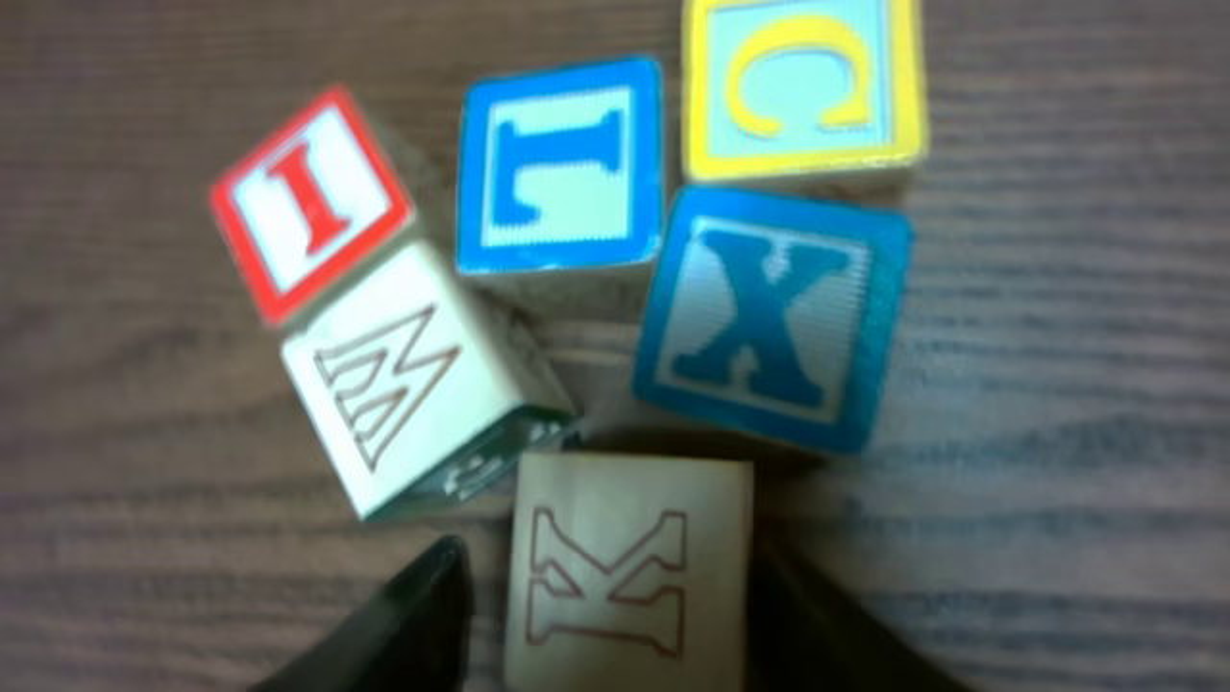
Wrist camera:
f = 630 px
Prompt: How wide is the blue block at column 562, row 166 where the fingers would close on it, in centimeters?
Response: about 3.0 cm

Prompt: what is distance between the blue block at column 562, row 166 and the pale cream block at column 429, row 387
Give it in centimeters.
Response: about 3.6 cm

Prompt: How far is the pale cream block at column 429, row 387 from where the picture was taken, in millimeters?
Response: about 87 mm

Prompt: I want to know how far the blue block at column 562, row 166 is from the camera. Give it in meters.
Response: about 0.087 m

